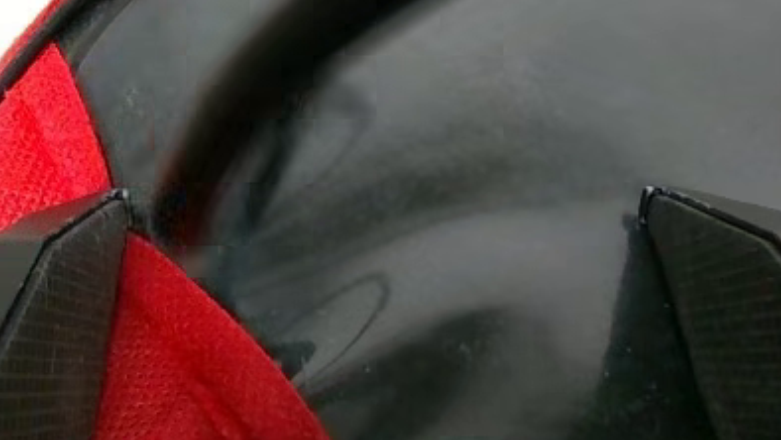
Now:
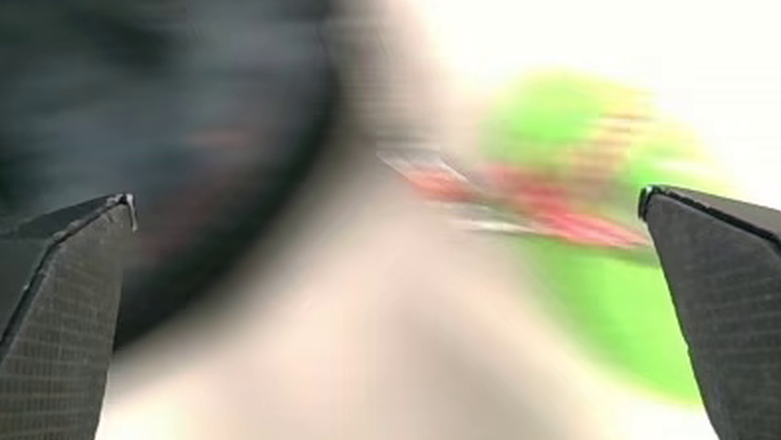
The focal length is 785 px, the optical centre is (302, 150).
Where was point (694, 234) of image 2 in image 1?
on the gripper
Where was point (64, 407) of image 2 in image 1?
on the gripper
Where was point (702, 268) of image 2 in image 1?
on the gripper
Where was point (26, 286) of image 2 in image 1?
on the gripper
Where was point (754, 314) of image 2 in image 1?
on the gripper
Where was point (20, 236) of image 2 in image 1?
on the gripper
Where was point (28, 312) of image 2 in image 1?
on the gripper
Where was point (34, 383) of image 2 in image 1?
on the gripper
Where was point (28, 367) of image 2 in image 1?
on the gripper
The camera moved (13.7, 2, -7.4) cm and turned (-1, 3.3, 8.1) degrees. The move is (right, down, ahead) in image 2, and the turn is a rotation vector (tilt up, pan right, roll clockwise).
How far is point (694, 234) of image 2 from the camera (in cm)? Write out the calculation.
In image 1: it moves with the camera, so can't triangulate
Estimated depth ≈ 9.2 cm
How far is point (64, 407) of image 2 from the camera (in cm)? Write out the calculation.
In image 1: it moves with the camera, so can't triangulate
Estimated depth ≈ 7.9 cm
